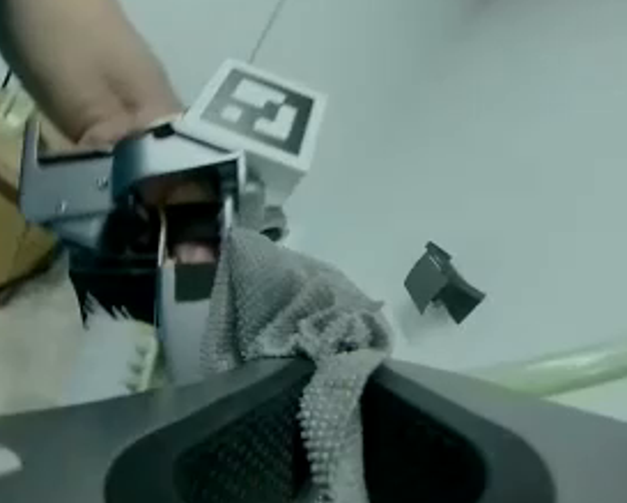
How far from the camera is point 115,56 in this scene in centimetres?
19.2

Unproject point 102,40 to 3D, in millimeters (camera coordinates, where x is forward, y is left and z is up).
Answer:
(187, 144, 133)

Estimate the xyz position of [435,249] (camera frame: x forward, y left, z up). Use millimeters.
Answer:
(862, -312, 1)

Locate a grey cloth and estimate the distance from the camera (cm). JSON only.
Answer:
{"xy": [343, 423], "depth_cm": 10.0}

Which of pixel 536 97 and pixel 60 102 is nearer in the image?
pixel 60 102

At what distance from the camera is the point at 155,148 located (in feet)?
0.471

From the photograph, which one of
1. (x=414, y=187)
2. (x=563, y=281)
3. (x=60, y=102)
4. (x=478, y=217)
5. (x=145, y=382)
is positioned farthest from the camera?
(x=414, y=187)

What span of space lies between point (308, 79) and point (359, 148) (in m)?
0.427

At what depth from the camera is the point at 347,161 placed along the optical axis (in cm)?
171.2

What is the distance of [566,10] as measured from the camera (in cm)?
84.7

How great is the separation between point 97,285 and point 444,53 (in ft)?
5.878

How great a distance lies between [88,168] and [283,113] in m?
0.100

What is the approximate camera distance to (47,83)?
7.32 inches

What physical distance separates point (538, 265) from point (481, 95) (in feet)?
2.437

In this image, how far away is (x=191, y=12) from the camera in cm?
130.0

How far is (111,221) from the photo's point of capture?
151mm

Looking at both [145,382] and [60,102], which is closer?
[145,382]

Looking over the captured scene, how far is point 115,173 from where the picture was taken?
5.59 inches
